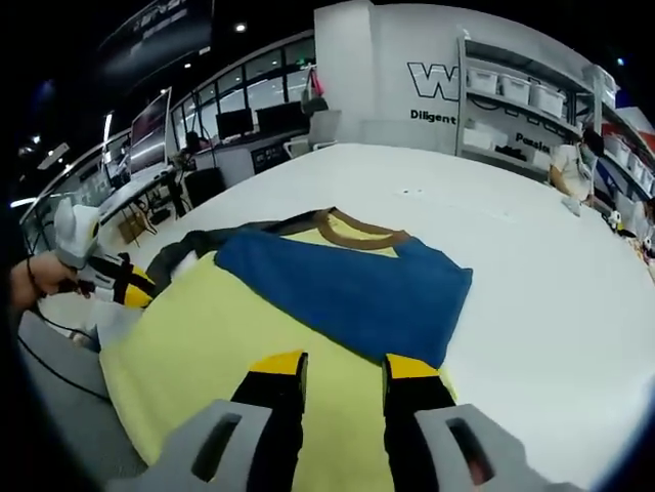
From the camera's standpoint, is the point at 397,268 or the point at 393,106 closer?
the point at 397,268

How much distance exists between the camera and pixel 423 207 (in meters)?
0.378

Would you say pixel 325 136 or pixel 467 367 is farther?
pixel 325 136

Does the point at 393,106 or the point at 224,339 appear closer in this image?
the point at 224,339

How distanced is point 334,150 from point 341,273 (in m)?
0.793

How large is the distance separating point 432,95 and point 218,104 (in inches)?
170.28

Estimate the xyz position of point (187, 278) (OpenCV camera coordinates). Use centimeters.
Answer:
(-21.5, 3.0, 24.8)

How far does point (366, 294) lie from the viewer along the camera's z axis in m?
0.215

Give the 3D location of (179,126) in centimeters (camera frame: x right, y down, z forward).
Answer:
(-451.2, -365.2, 395.2)

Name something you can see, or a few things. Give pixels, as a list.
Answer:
- blue band (348, 287)
- table (532, 256)

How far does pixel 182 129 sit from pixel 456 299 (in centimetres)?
687.0

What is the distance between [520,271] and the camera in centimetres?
22.7

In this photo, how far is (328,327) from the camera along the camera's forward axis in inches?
7.38

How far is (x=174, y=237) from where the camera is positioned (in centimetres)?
35.7

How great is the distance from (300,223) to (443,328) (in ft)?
0.840

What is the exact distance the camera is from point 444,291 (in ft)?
0.679

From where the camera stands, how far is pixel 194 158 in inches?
81.00

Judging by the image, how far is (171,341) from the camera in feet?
0.557
